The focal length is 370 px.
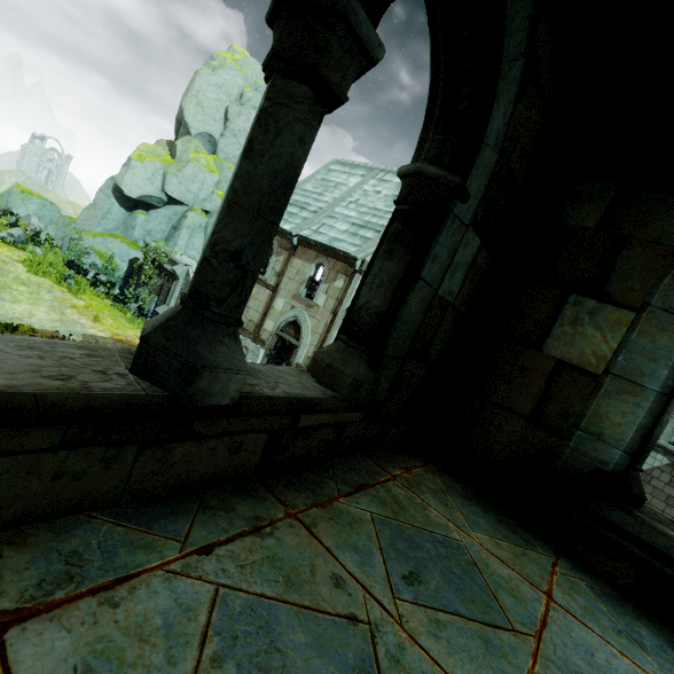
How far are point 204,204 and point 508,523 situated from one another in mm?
27626

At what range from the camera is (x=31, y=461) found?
2.85ft

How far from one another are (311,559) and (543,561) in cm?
145

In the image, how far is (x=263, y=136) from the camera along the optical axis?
1069mm

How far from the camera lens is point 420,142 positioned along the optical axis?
74.8 inches

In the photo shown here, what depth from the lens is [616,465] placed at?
210 centimetres

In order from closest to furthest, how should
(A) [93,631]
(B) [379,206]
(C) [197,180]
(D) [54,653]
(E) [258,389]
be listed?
(D) [54,653] < (A) [93,631] < (E) [258,389] < (B) [379,206] < (C) [197,180]

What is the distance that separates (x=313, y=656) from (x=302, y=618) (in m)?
0.10

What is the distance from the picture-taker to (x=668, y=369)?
2.03 metres

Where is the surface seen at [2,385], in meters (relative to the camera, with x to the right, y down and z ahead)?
(-0.72, 0.10, 0.79)

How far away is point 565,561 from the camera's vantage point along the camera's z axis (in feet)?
6.72

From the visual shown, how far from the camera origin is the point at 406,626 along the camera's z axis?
3.72ft

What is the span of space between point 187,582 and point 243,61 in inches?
1432

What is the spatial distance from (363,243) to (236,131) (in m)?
17.1

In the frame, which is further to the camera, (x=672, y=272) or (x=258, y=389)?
(x=672, y=272)

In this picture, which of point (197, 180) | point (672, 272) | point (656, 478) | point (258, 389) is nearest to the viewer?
point (258, 389)

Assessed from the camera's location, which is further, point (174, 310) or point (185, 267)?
point (185, 267)

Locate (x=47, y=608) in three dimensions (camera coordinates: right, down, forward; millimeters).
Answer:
(-612, 572, 774)

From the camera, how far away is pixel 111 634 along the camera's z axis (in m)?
0.78

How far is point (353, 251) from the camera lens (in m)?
16.5

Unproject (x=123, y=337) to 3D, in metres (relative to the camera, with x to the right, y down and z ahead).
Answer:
(-9.68, 0.00, 16.62)

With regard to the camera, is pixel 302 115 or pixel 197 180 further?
pixel 197 180

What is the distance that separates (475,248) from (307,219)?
18.4 meters
